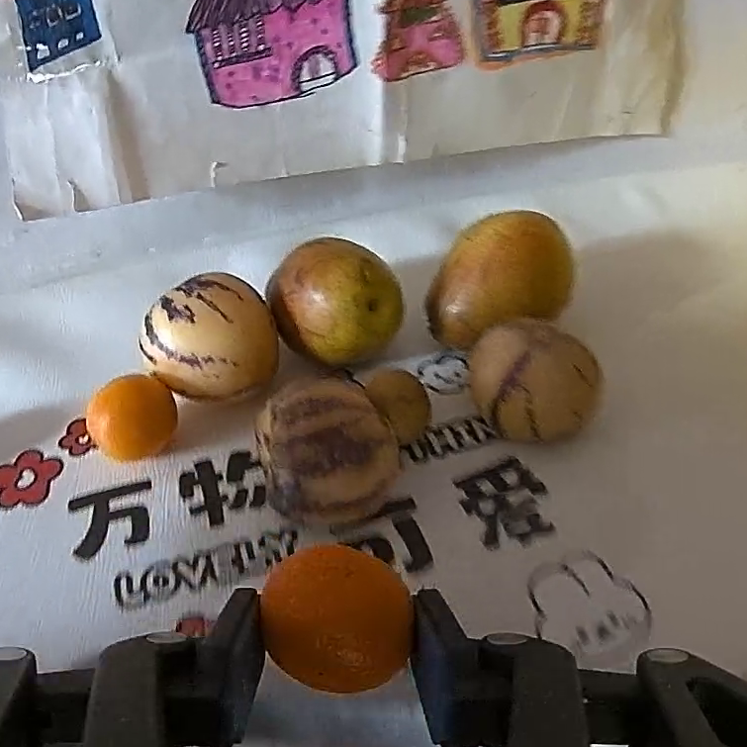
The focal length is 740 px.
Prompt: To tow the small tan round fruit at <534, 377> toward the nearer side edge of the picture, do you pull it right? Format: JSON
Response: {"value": "yes"}

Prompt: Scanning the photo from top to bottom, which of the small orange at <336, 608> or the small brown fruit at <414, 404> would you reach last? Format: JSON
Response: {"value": "the small orange"}

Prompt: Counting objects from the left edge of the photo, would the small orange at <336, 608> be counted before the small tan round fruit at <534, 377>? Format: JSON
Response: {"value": "yes"}

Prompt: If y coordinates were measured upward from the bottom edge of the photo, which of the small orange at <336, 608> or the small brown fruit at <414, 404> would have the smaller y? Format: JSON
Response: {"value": "the small orange"}

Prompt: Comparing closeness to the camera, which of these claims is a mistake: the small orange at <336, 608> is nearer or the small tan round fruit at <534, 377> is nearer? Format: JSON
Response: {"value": "the small tan round fruit is nearer"}

